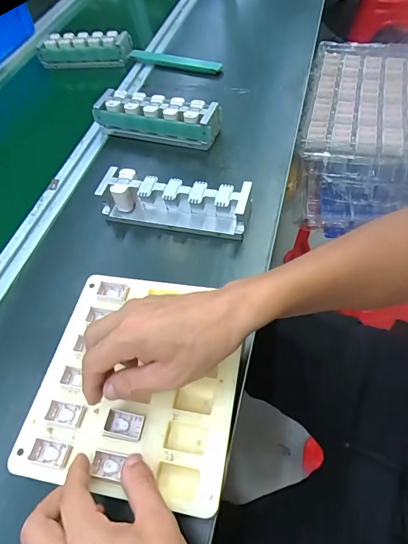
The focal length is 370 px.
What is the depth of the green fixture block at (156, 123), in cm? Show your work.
Endpoints: (91, 111), (220, 128)
Actual span: about 20.2 cm
Span in the image = sqrt((220 - 91)^2 + (128 - 111)^2) = 130 px
Depth = focal length * actual span / span in the image = 370 * 20.2 / 130 = 57.5 cm
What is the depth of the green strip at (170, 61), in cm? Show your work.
Endpoints: (129, 55), (221, 70)
Actual span: about 18.0 cm
Span in the image = sqrt((221 - 129)^2 + (70 - 55)^2) = 93 px
Depth = focal length * actual span / span in the image = 370 * 18.0 / 93 = 71.6 cm
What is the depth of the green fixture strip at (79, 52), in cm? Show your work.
Endpoints: (37, 51), (132, 48)
Actual span: about 20.1 cm
Span in the image = sqrt((132 - 37)^2 + (51 - 48)^2) = 95 px
Depth = focal length * actual span / span in the image = 370 * 20.1 / 95 = 78.3 cm
